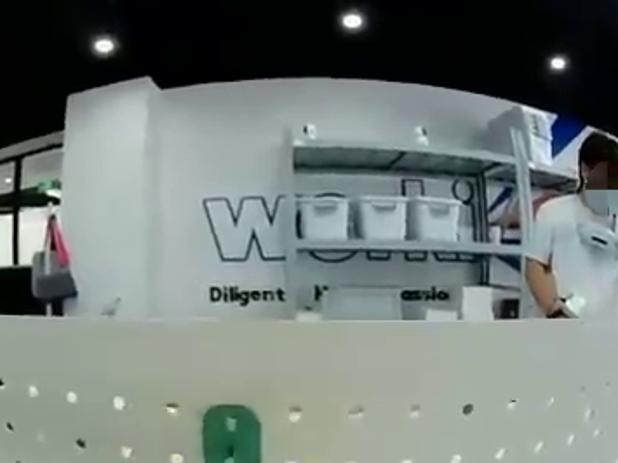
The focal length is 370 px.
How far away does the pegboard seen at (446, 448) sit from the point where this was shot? About 13.7 cm from the camera.
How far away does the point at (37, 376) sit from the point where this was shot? About 13.1 cm from the camera.
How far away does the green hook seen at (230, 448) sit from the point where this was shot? About 13.2 cm from the camera.
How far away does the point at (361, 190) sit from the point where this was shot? About 263.1 cm from the camera.
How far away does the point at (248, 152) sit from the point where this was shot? About 263.6 cm from the camera.
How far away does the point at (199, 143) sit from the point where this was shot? About 262.2 cm from the camera.
